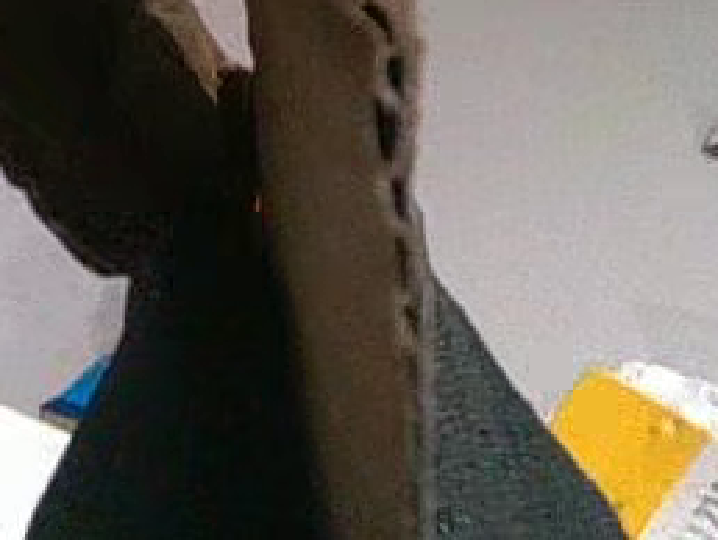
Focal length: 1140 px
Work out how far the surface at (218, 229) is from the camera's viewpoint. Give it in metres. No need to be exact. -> It's roughly 0.08 m from the lens.
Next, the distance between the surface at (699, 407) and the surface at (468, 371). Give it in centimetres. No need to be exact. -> My estimate is 34 cm.
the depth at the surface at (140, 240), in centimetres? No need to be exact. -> I'd estimate 9 cm.
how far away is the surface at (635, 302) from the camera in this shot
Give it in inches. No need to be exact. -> Around 20 in.
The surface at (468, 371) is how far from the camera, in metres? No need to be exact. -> It's 0.07 m away.
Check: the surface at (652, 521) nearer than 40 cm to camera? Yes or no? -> yes
